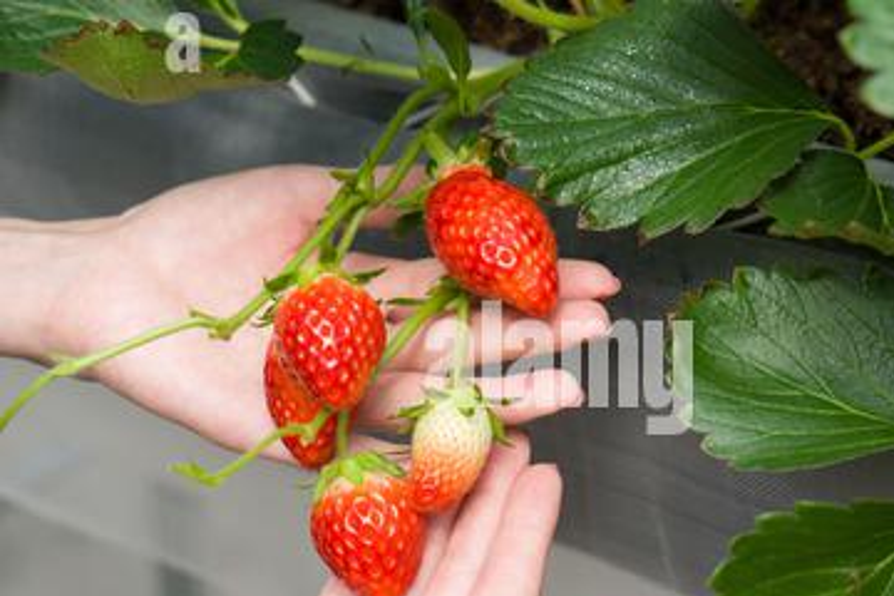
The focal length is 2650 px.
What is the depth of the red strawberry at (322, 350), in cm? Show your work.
Endpoints: (333, 273), (333, 411)
Actual size: about 3.6 cm
Apparent size = 411 - 273 = 138 px
Depth = focal length * actual size / apparent size = 2650 * 3.6 / 138 = 69.1 cm
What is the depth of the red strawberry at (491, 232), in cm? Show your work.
Endpoints: (481, 168), (481, 298)
Actual size: about 3.5 cm
Apparent size = 298 - 168 = 130 px
Depth = focal length * actual size / apparent size = 2650 * 3.5 / 130 = 71.3 cm
